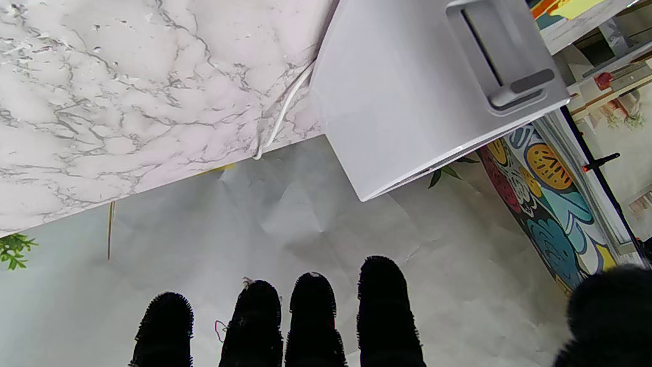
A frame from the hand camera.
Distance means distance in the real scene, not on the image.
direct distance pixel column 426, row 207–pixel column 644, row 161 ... 213 centimetres
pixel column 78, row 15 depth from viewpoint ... 21 centimetres
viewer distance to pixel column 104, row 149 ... 36 centimetres
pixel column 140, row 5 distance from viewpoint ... 22 centimetres
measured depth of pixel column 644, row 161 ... 229 centimetres
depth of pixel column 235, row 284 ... 83 centimetres
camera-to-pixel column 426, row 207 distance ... 106 centimetres
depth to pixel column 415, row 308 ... 91 centimetres
